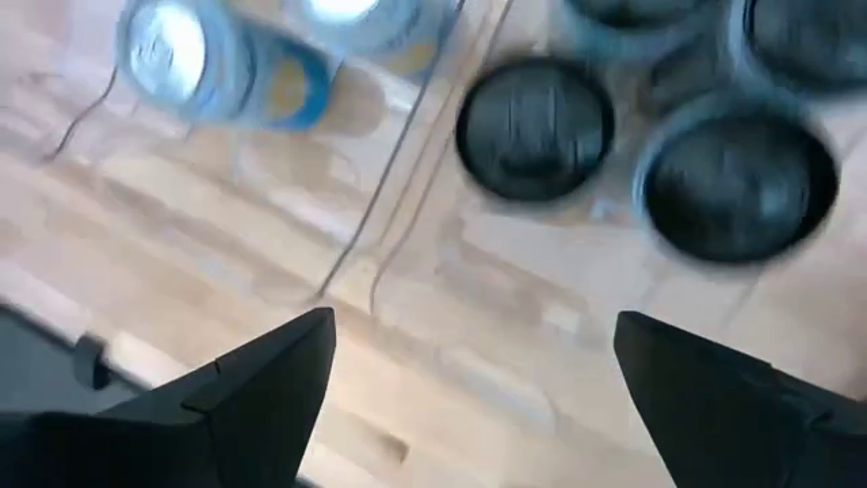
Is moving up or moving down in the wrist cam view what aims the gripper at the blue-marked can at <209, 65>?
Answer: Up
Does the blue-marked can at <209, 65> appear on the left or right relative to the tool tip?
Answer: Left
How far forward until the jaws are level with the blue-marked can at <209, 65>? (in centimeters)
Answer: About 13.1 centimetres
